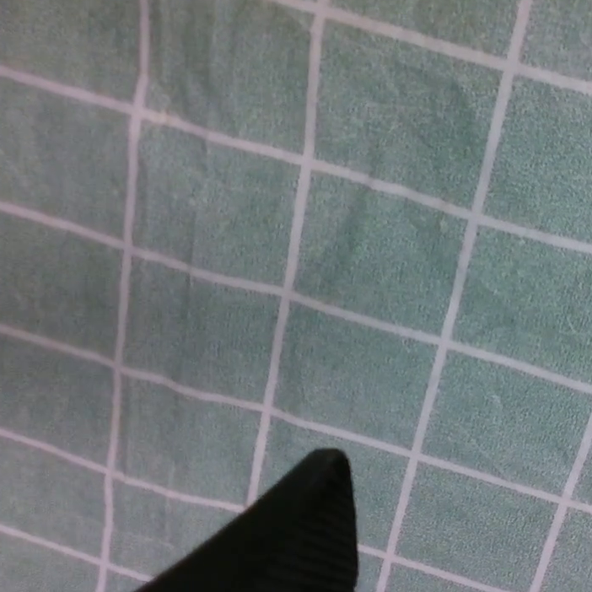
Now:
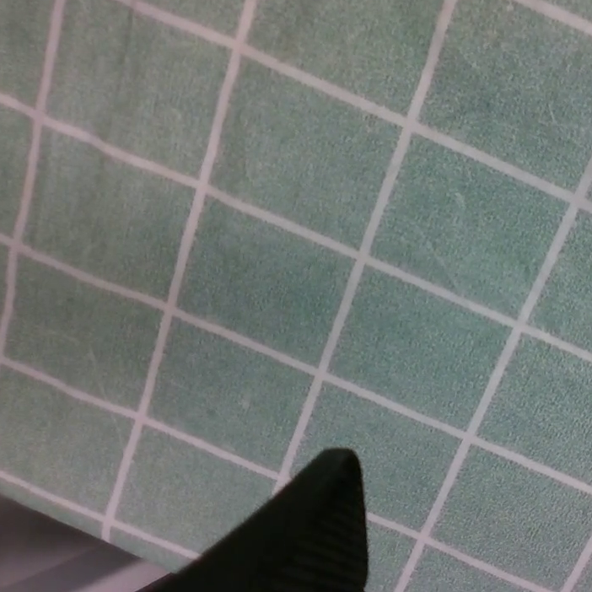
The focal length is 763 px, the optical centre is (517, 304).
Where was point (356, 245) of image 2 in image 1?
[410, 444]
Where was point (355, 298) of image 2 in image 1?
[414, 489]
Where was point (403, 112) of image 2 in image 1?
[439, 332]
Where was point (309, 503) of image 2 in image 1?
on the gripper
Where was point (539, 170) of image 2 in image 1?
[566, 369]
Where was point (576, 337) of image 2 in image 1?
out of view
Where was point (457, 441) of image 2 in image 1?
out of view
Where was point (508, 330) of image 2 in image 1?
[555, 505]
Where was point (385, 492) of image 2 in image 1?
out of view
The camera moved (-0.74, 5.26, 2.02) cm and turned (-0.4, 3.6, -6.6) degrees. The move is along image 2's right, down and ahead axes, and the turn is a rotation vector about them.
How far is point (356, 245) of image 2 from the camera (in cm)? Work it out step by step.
Match in image 1: (410, 444)
Lens distortion: small
Without the rotation = (410, 444) rotated by (0.4, -3.6, 6.6) degrees = (346, 424)
Shift in y = 424 − 245 = 179 px
Pixels from centre = 424 − 304 = 120 px
Depth = (focal length × move down − pixels from centre × move ahead) ÷ shift = (763 × 5.26 − 120 × 2.02) ÷ 179 = (4013.38 − 242.4) ÷ 179 = 3770.98 ÷ 179 = 21.1 cm
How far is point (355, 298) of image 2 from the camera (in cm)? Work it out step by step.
Match in image 1: (414, 489)
Lens distortion: small
Without the rotation = (414, 489) rotated by (0.4, -3.6, 6.6) degrees = (344, 469)
Shift in y = 469 − 298 = 171 px
Pixels from centre = 469 − 304 = 165 px
Depth = (focal length × move down − pixels from centre × move ahead) ÷ shift = (763 × 5.26 − 165 × 2.02) ÷ 171 = (4013.38 − 333.3) ÷ 171 = 3680.08 ÷ 171 = 21.5 cm
